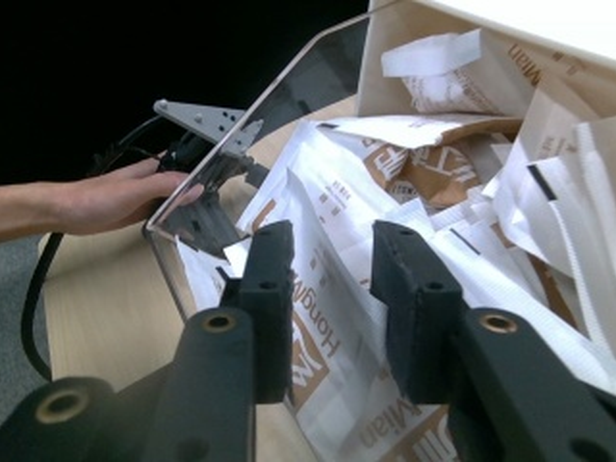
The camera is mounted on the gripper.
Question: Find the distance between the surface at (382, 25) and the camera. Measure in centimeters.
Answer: 15.7 cm

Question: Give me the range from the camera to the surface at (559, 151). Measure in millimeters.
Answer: 119 mm

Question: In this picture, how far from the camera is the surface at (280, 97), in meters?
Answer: 0.158 m

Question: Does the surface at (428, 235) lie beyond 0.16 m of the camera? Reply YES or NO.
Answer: NO

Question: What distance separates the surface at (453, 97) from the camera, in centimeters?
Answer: 14.3 cm

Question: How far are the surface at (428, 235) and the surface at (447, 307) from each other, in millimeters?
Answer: 39 mm

